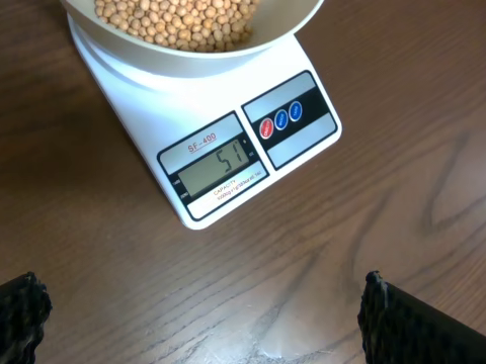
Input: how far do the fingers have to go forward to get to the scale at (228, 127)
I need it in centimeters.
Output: 16.1 cm.
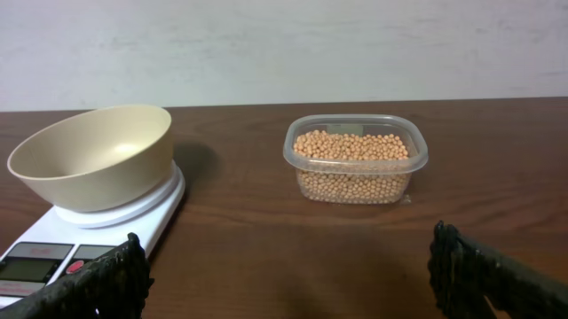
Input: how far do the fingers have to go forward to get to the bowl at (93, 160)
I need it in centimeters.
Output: 27.8 cm.
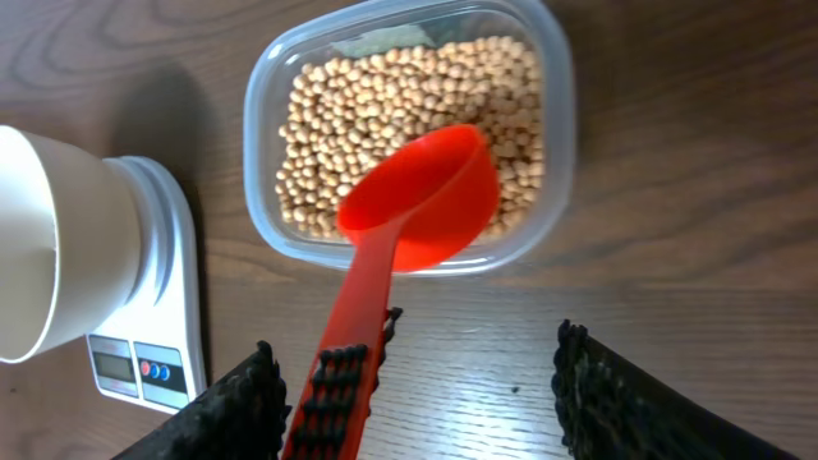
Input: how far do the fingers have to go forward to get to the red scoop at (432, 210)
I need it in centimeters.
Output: 5.5 cm.
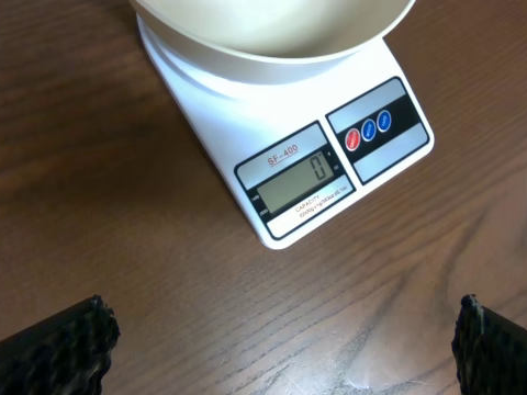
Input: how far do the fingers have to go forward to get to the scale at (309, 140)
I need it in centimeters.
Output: 15.9 cm.
